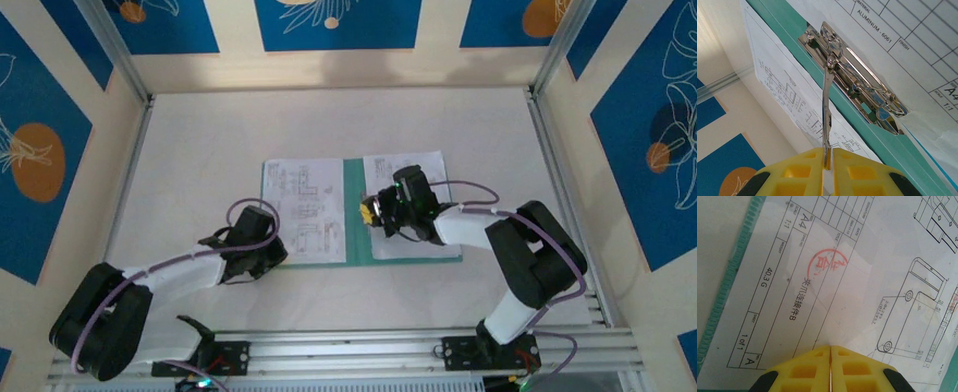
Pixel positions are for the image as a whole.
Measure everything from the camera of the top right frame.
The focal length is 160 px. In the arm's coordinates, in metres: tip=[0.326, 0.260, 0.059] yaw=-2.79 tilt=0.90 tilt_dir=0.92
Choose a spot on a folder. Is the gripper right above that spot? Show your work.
Folder: at (872, 136)
Spot straight below the gripper: (876, 111)
Error right in the image ≈ 0.006 m, ignoring height (the point only appears left of the landing spot because of the viewpoint)
Error up in the image ≈ -0.034 m
Image right, in the arm's axes = (cos(yaw), sin(yaw)) = (cos(-2.79), sin(-2.79)) = (-0.939, -0.344)
Image up, in the arm's axes = (-sin(yaw), cos(yaw)) = (0.344, -0.939)
Move = error right × image right + error up × image up = 0.006 × (-0.939, -0.344) + (-0.034) × (0.344, -0.939) = (-0.017, 0.030) m
Target = tip + move = (0.326, 0.260) + (-0.017, 0.030) = (0.309, 0.290) m
Distance to move = √((-0.017)² + 0.030²) = 0.034 m
Lined up (within 0.02 m)? 0.034 ≥ 0.02, so no
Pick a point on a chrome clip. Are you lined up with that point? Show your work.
Chrome clip: at (860, 87)
Spot straight below the gripper: (876, 111)
Error right in the image ≈ -0.017 m
Error up in the image ≈ 0.012 m
Image right, in the arm's axes = (cos(yaw), sin(yaw)) = (cos(-2.79), sin(-2.79)) = (-0.939, -0.344)
Image up, in the arm's axes = (-sin(yaw), cos(yaw)) = (0.344, -0.939)
Move = error right × image right + error up × image up = -0.017 × (-0.939, -0.344) + 0.012 × (0.344, -0.939) = (0.020, -0.005) m
Target = tip + move = (0.326, 0.260) + (0.020, -0.005) = (0.346, 0.255) m
Distance to move = √(0.020² + (-0.005)²) = 0.021 m
Lined up (within 0.02 m)? 0.021 ≥ 0.02, so no
